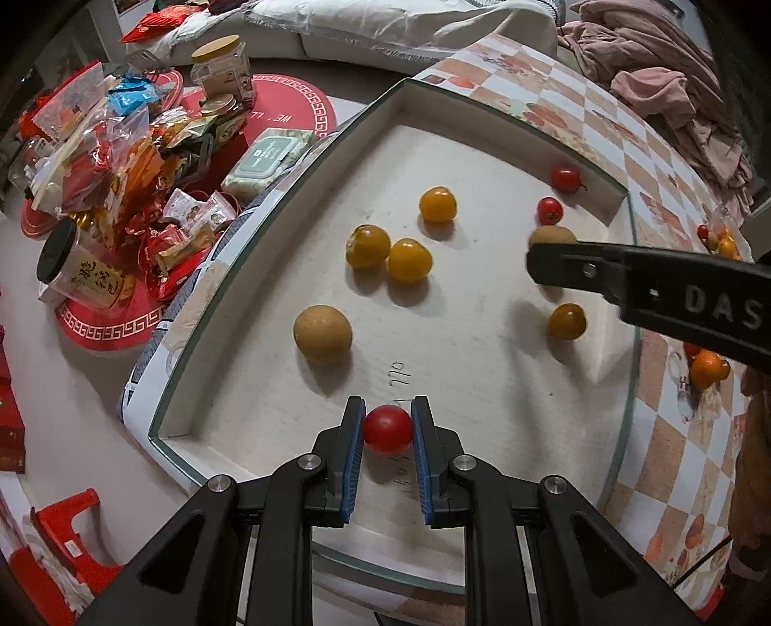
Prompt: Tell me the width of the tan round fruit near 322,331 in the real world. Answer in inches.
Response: The tan round fruit near 322,331: about 1.0 inches.

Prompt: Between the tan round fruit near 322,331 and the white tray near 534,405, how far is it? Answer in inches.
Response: Around 4.5 inches.

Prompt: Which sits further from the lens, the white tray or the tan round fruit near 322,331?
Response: It's the white tray.

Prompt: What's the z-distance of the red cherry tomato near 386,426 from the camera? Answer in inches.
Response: It's about 4.2 inches away.

